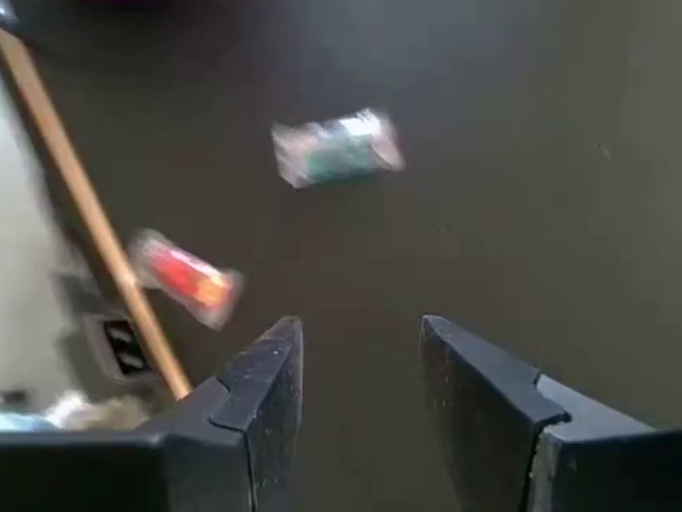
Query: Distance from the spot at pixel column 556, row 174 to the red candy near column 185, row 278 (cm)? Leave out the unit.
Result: 25.4
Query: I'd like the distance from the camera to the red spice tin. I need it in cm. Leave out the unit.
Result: Not visible.
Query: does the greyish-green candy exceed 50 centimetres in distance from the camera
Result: No.
